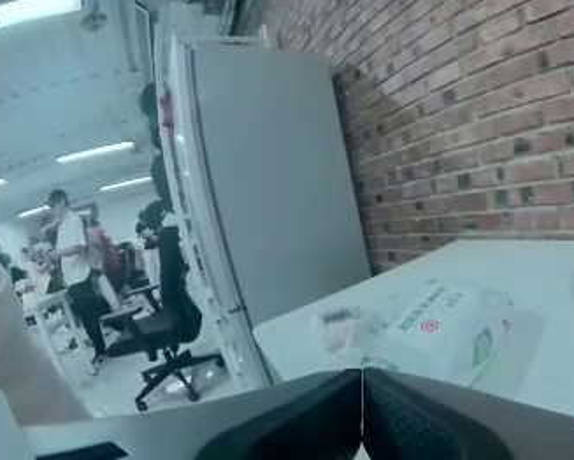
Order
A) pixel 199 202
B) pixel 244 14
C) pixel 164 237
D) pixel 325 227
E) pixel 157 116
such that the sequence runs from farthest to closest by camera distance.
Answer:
1. pixel 244 14
2. pixel 164 237
3. pixel 157 116
4. pixel 325 227
5. pixel 199 202

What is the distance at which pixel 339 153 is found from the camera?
0.925m

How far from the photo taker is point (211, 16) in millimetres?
1726

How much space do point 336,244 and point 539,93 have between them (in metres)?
0.744

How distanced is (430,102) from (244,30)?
1828 millimetres

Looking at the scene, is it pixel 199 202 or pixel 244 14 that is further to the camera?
pixel 244 14

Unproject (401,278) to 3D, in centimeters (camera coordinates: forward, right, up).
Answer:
(48.7, 22.3, -9.8)

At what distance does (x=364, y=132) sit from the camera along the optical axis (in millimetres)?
913

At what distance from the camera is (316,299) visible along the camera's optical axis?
88.3 cm

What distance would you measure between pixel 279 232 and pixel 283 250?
0.184 feet

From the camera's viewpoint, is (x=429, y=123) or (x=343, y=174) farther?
(x=343, y=174)

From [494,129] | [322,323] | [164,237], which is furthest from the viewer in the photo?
[164,237]

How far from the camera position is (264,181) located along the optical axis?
831 millimetres

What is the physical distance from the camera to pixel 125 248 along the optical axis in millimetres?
5072

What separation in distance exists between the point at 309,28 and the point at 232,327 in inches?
49.77

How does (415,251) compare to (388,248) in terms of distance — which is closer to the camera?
(415,251)

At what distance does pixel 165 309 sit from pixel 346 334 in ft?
5.006

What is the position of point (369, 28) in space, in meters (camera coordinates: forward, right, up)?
(0.758, 0.237, 0.699)

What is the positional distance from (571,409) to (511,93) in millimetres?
625

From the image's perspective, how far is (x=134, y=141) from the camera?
3935 mm

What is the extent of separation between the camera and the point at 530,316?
0.690ft

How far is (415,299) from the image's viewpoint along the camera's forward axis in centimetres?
25.1

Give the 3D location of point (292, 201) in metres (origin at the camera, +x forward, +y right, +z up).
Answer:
(0.861, 0.015, 0.093)
